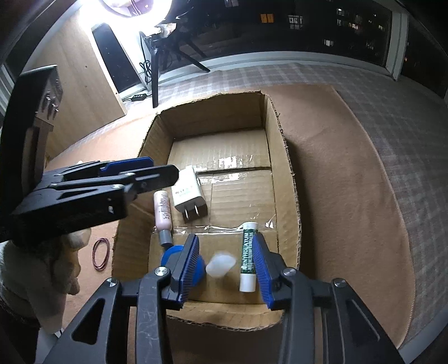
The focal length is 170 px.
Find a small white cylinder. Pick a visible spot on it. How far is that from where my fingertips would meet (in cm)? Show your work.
Where the fingertips would meet: pixel (225, 241), depth ≈ 12.9 cm
Small white cylinder: pixel (220, 266), depth ≈ 17.4 cm
Forward = object depth - fingertip depth = 17.4 - 12.9 = 4.5 cm
Right of the fingertips ≈ -0.6 cm
Down from the fingertips ≈ 4.1 cm
Distance = √(forward² + right² + down²) = √(4.5² + (-0.6)² + 4.1²) = 6.1 cm
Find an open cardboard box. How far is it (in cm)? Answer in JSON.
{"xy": [286, 168], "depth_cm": 15.1}
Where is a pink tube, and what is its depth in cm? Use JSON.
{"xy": [161, 213], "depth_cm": 19.9}
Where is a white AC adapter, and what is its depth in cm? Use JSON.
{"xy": [188, 193], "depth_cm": 19.9}
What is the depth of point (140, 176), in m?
0.122
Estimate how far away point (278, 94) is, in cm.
29.2
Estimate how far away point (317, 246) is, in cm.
16.5
